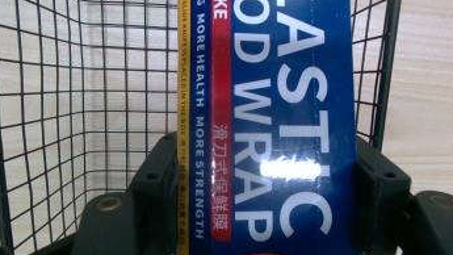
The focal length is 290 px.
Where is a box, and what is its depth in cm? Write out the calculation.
Pixel: (267, 154)
Opposite edges: (179, 132), (355, 132)
Size in pixels = 355 - 179 = 176 px
Actual size ≈ 4.9 cm
Distance = focal length · actual size / size in pixels = 290 · 4.9 / 176 = 8.1 cm
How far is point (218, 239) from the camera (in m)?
0.073
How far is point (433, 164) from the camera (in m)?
0.199
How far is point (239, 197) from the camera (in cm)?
7.3
